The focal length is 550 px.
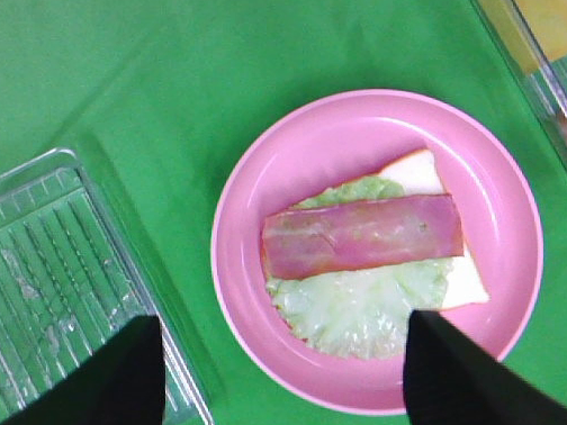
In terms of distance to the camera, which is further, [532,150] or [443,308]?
[532,150]

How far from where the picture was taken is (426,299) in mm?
355

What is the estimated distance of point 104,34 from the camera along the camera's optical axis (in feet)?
1.234

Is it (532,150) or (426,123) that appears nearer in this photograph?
(426,123)

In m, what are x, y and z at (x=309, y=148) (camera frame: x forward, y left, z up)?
(0.368, -0.018, 0.042)

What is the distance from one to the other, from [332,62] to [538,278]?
0.637 feet

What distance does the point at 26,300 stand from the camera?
374 mm

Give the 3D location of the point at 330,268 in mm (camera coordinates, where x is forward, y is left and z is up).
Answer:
(350, -29, -35)

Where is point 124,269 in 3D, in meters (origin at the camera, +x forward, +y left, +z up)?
(0.375, 0.107, -0.038)

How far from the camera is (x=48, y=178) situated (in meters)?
0.375

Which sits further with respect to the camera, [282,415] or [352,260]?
[282,415]

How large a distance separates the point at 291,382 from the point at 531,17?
0.872ft

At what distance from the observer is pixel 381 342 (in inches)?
13.99

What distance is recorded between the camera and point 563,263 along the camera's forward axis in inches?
15.16

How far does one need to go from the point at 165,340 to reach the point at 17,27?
23.2cm

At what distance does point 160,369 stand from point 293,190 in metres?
0.265

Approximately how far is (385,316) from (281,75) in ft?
0.573

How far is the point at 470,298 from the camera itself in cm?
36.0

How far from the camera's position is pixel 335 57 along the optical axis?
380mm

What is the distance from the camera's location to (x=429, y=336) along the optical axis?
104 millimetres

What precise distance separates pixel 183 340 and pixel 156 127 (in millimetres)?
145
